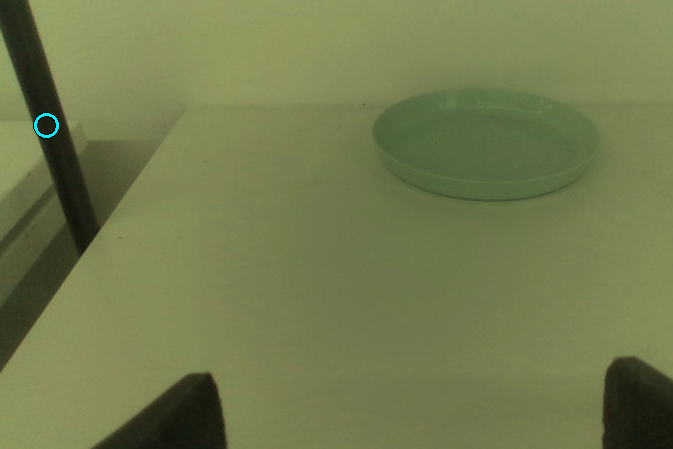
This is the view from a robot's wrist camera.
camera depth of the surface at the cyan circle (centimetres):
39.3
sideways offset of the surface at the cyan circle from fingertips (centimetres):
22.3 to the left
